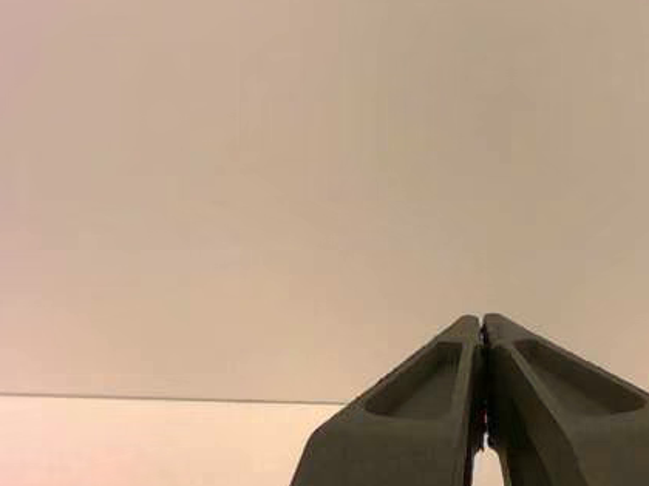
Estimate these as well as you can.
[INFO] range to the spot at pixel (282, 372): 27.2 inches.
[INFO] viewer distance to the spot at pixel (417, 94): 21.6 inches.
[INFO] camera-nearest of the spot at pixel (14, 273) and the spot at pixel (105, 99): The spot at pixel (105, 99).
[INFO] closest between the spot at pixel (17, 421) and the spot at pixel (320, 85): The spot at pixel (320, 85).
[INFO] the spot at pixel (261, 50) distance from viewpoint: 22.1 inches.
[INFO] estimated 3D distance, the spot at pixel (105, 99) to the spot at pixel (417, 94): 10.7 inches.
